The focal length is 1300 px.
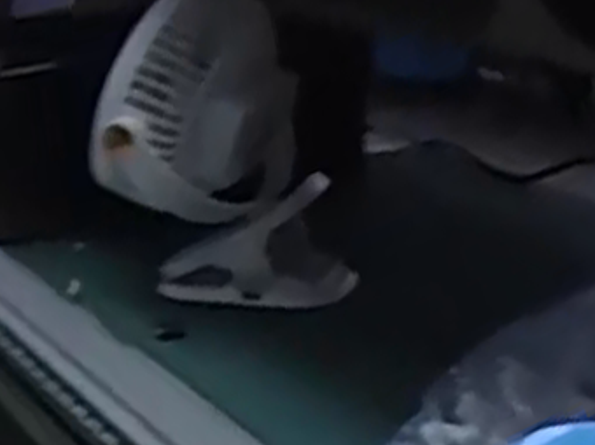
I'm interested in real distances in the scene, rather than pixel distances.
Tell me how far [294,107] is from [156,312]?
0.520 ft

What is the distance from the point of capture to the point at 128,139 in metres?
0.746

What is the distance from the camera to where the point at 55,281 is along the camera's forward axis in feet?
2.825

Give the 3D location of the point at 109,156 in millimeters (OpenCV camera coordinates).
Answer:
(-111, -39, 761)

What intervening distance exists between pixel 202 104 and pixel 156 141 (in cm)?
3.4

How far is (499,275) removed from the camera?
77.7cm

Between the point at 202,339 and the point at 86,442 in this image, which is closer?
the point at 86,442

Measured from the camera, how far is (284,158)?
83.9 centimetres

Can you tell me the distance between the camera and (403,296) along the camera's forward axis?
2.587 feet

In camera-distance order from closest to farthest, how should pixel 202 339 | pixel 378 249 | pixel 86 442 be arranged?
pixel 86 442 < pixel 202 339 < pixel 378 249

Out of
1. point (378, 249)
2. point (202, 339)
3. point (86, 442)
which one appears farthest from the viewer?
point (378, 249)

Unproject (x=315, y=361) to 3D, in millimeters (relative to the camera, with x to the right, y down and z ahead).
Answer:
(11, 81, 763)

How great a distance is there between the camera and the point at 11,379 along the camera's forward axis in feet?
2.458

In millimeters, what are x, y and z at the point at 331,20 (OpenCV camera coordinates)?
(22, -130, 831)

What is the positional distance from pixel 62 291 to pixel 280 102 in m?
0.186

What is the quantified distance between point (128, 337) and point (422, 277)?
181mm

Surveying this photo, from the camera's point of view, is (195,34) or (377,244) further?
(377,244)

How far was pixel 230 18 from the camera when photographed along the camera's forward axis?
75.6 centimetres

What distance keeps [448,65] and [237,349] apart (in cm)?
22.2

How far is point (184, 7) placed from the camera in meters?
0.740

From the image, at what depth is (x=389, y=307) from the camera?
783mm

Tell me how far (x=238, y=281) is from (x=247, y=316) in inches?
0.94

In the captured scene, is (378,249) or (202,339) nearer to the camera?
(202,339)
